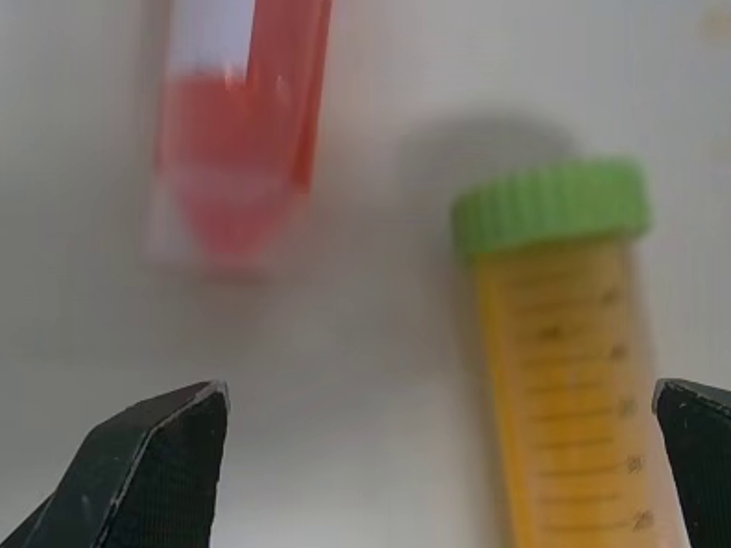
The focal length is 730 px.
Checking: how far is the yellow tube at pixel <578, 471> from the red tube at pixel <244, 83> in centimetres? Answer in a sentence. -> A string stretched from the yellow tube at pixel <578, 471> to the red tube at pixel <244, 83> would measure 9.0 cm.
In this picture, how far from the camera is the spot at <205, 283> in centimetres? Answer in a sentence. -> The picture puts the spot at <205, 283> at a depth of 14.2 cm.
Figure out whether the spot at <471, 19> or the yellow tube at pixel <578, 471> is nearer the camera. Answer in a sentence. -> Of the spot at <471, 19> and the yellow tube at pixel <578, 471>, the one nearer the lens is the yellow tube at pixel <578, 471>.
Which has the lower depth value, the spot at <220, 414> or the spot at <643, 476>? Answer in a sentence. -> Of the spot at <643, 476> and the spot at <220, 414>, the one nearer the lens is the spot at <220, 414>.
